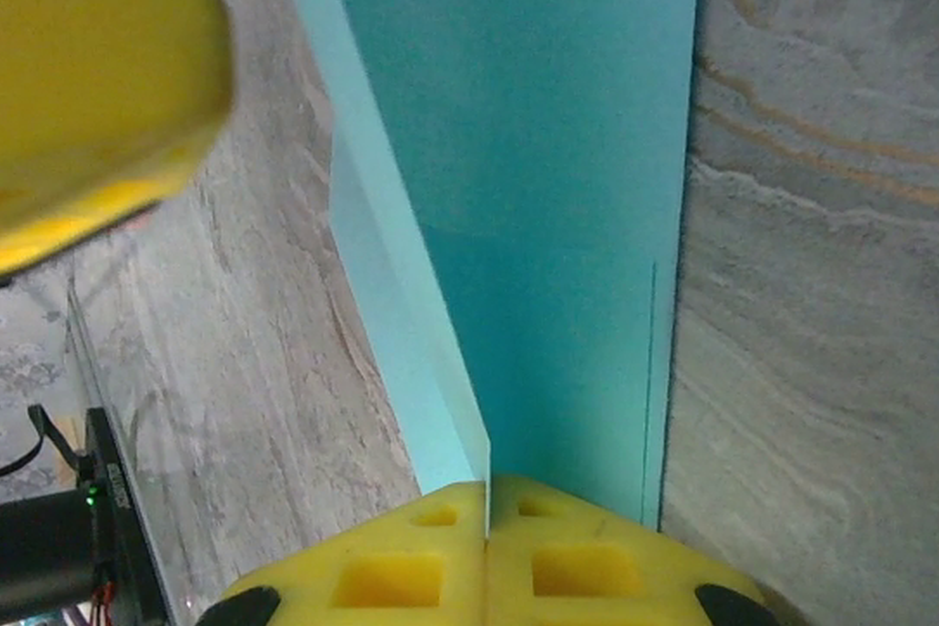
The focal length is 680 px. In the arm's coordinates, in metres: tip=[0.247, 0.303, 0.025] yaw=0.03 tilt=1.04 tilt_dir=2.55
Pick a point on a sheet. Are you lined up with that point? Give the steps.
Sheet: at (547, 101)
Spot straight below the gripper: (541, 499)
Offset right in the picture ~ 0.019 m
Offset up in the picture ~ 0.052 m
Picture right, in the arm's axes = (cos(yaw), sin(yaw)) = (cos(0.03), sin(0.03)) = (1.000, 0.030)
Picture up, in the arm's axes = (-sin(yaw), cos(yaw)) = (-0.030, 1.000)
Move = offset right * picture right + offset up * picture up = 0.019 * (1.000, 0.030) + 0.052 * (-0.030, 1.000) = (0.017, 0.053) m
Goal = tip + move = (0.247, 0.303) + (0.017, 0.053) = (0.264, 0.356) m
Length of the move = sqrt(0.017**2 + 0.053**2) = 0.056 m
Lined up (within 0.02 m)? 0.056 >= 0.02, so no
